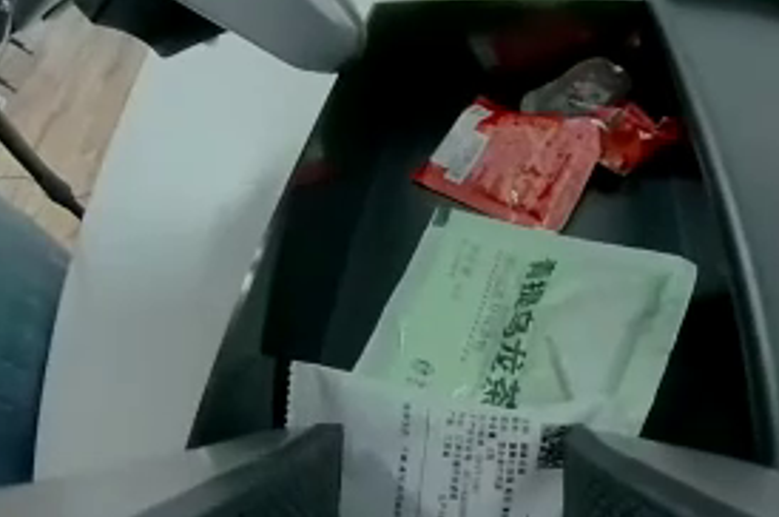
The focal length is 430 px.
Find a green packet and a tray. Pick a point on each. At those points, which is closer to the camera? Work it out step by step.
Green packet: pixel (535, 319), depth ≈ 13.7 cm
Tray: pixel (723, 248), depth ≈ 9.5 cm
Comparison: 9.5 < 13.7
Closer to the camera: tray
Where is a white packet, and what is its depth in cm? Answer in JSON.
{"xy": [453, 512], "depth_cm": 9.7}
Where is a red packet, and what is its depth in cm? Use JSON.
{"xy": [518, 163], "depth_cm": 18.0}
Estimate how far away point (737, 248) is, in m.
0.091
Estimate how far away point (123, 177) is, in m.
0.211
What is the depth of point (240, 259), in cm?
18.0
